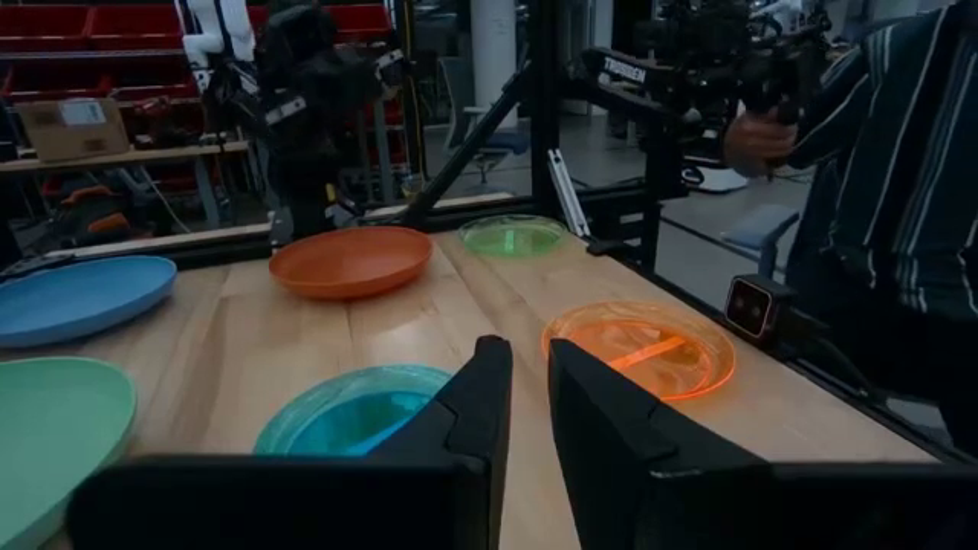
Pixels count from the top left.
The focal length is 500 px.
Query: Quick one: fingertip distance to the teal plate @ (66, 394), in millimeters?
Result: roughly 443 mm
